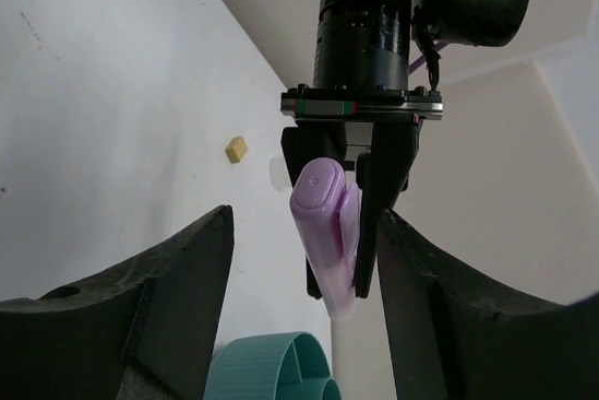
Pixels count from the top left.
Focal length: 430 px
Operator: Given the gripper's current pointing direction, how far ahead of the fingertips is the teal organizer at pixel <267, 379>?
Robot: Looks like 1.1 cm.
Operator: Along the approach vector, what's the offset from the TCP to the small tan block eraser at pixel <236, 150>?
Robot: About 28.2 cm.
Operator: How far must the fingertips go to be at the pink-capped highlighter?
Robot: Distance is 2.0 cm.
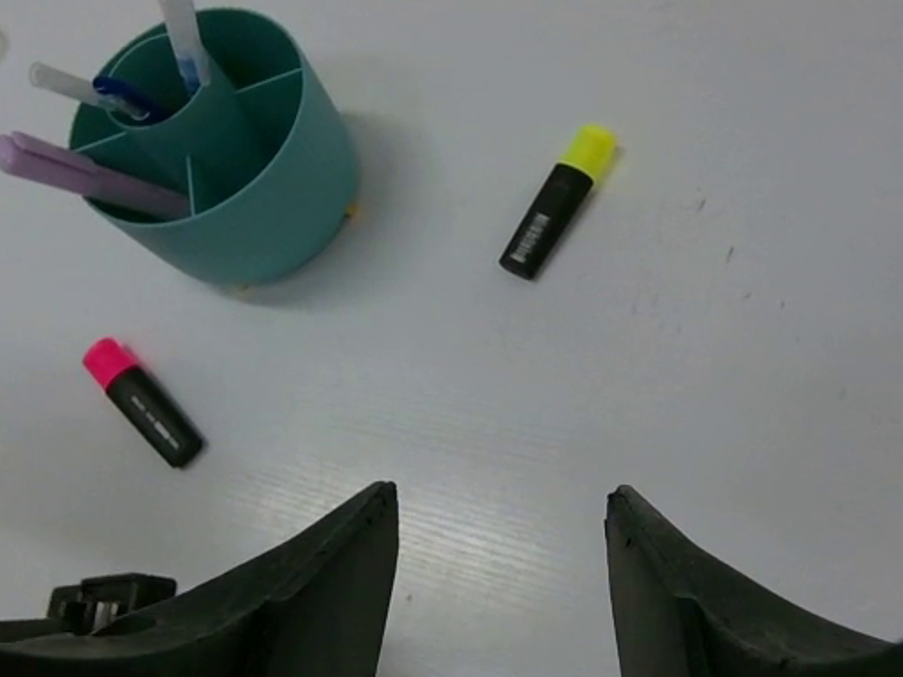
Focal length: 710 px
Operator: Given the gripper's current pointing direction, how far ahead of the fingertips is the teal organizer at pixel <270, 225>?
Robot: Looks like 25.4 cm.
Operator: Along the approach vector, what's the offset from the TCP to the pink-capped highlighter at pixel <139, 395>?
Robot: About 20.4 cm.
Operator: How far must the fingertips go to be at the pink cap?
Robot: Distance is 40.3 cm.
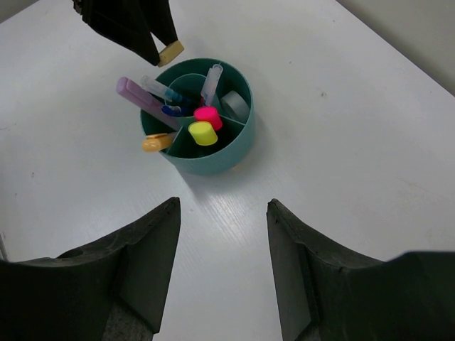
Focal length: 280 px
Operator: Given the gripper's current pointing direction, how far ahead of the fingertips is the teal organizer at pixel <180, 77>?
Robot: Looks like 22.8 cm.
